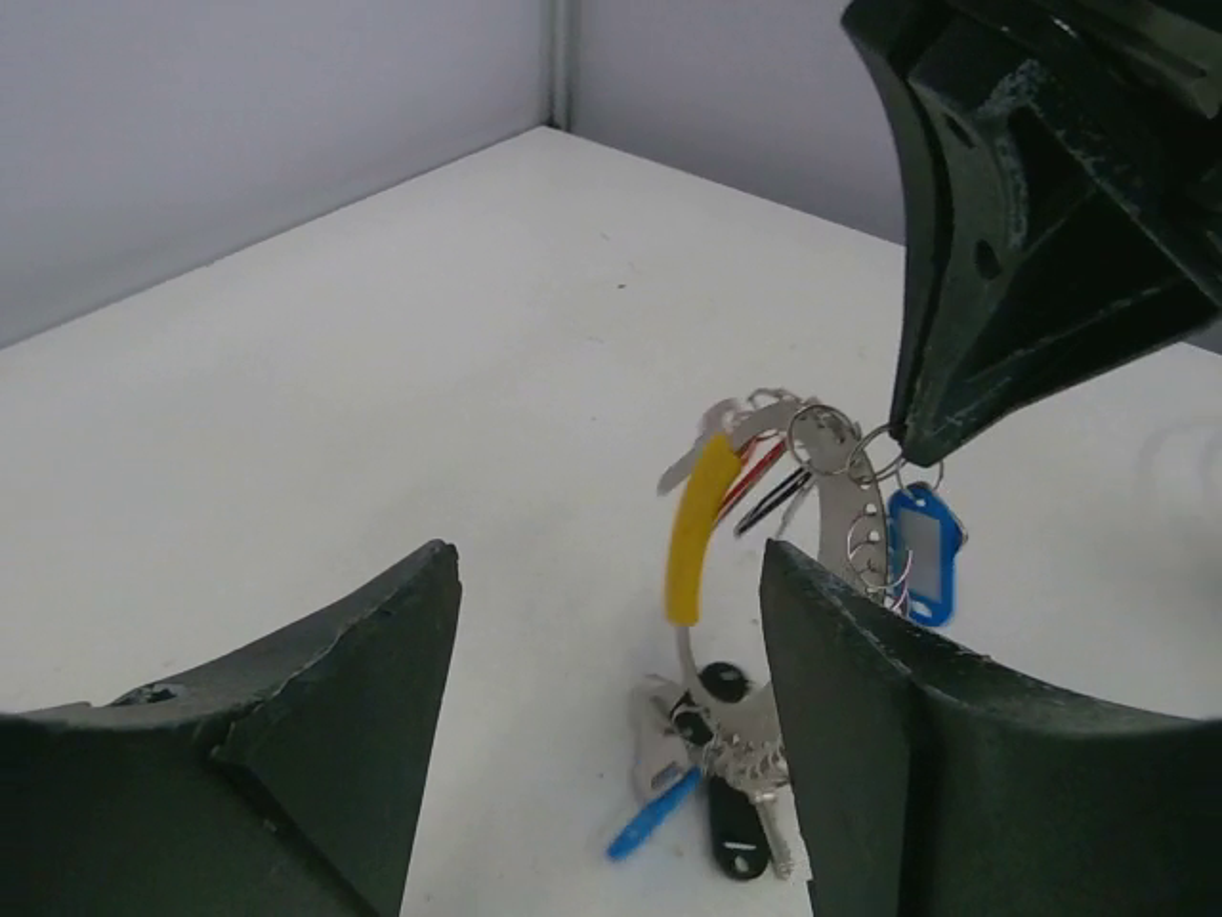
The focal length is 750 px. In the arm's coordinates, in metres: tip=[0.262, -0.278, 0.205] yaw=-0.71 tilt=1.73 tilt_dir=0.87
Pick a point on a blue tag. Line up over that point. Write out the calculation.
Blue tag: pixel (923, 526)
Going straight down, the gripper lands at: (586, 894)
Offset right in the image ≈ 0.092 m
Offset up in the image ≈ 0.054 m
Image right, in the arm's axes = (cos(yaw), sin(yaw)) = (cos(-0.71), sin(-0.71)) = (0.758, -0.652)
Image up, in the arm's axes = (-sin(yaw), cos(yaw)) = (0.652, 0.758)
Move = offset right · image right + offset up · image up = 0.092 · (0.758, -0.652) + 0.054 · (0.652, 0.758) = (0.105, -0.019) m
Goal = tip + move = (0.262, -0.278) + (0.105, -0.019) = (0.367, -0.297) m
Distance to move = √(0.105² + (-0.019)²) = 0.107 m
Lined up already (within 0.02 m)? 0.107 ≥ 0.02, so no
